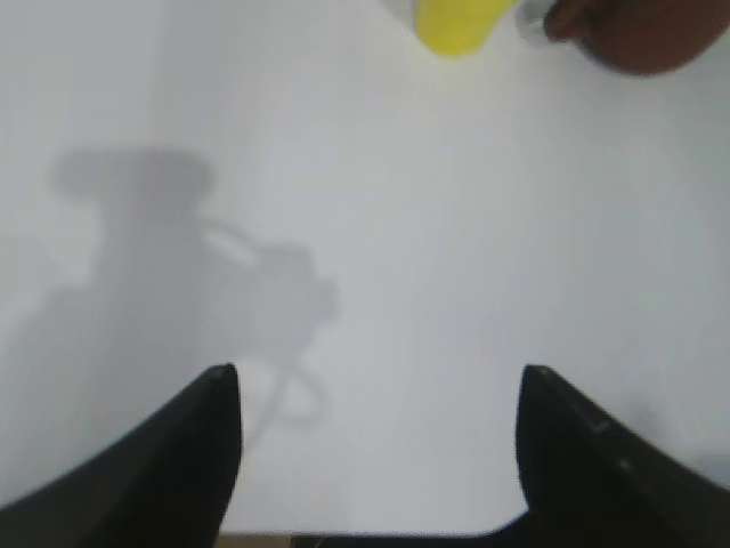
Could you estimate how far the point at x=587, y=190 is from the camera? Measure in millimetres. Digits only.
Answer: 356
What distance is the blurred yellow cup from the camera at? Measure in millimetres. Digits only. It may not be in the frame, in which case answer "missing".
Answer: 336
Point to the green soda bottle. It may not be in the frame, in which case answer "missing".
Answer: missing
